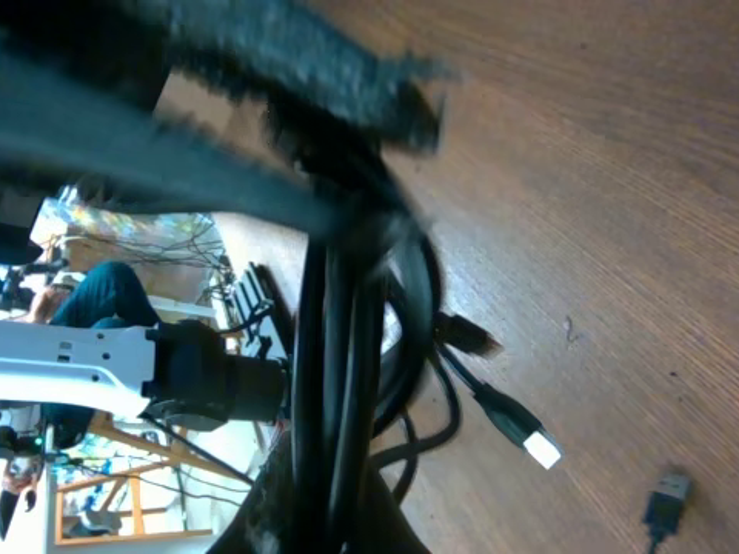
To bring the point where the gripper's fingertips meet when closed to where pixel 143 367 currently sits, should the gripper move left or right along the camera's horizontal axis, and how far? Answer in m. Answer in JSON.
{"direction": "left", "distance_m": 0.175}

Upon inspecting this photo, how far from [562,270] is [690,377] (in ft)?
0.312

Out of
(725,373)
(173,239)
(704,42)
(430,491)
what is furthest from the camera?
(173,239)

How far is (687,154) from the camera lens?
0.955ft

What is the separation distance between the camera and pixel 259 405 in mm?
464

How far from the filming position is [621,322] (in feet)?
0.977

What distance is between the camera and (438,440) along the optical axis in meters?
0.378

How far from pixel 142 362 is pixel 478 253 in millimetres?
281

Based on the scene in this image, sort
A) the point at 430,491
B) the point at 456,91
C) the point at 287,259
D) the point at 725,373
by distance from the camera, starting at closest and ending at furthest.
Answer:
1. the point at 725,373
2. the point at 430,491
3. the point at 456,91
4. the point at 287,259

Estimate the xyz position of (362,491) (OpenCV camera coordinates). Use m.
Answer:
(-0.001, 0.029, 0.068)

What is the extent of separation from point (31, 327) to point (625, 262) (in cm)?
41.0

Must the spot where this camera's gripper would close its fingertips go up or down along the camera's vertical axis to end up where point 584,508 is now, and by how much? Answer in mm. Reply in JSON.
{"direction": "down", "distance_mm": 96}

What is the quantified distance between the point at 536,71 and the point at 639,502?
11.62 inches

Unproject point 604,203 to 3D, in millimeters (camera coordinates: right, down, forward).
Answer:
(145, -45, 322)

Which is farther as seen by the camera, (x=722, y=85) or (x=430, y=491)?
(x=430, y=491)

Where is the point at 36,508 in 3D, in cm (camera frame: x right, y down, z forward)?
(-99.0, 69.0, 140.0)

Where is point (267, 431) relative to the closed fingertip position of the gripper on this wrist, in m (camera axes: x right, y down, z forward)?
(-0.096, 0.121, 0.402)

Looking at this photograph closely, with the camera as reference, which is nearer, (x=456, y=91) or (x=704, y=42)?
(x=704, y=42)

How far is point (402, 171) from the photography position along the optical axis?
47.9 cm

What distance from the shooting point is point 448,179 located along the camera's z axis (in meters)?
0.430

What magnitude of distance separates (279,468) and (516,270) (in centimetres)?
30.9

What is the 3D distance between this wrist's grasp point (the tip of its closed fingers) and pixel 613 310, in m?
0.257

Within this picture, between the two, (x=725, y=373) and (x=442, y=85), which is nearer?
(x=725, y=373)

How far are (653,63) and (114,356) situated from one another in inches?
16.84

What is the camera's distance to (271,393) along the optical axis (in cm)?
47.3

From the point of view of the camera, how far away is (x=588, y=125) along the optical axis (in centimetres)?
34.2

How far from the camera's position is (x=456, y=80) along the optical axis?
44.9 cm
